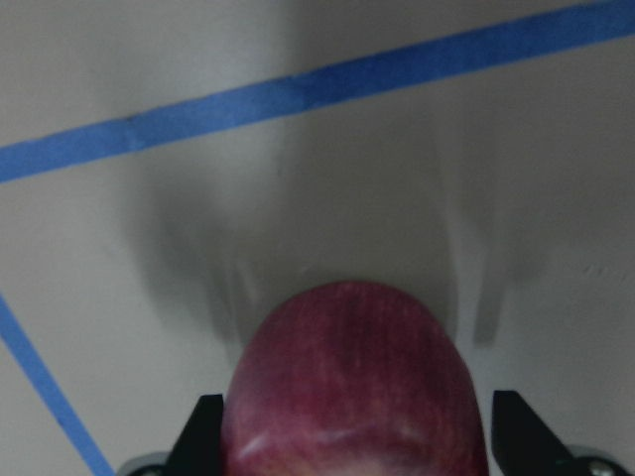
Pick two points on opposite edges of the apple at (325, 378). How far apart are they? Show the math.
True size ≈ 7.0 cm
Opposite edges: (232, 378), (470, 378)
Size in pixels = 470 − 232 = 238 px
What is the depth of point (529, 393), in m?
0.167
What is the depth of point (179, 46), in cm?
11.5
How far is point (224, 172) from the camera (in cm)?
13.0
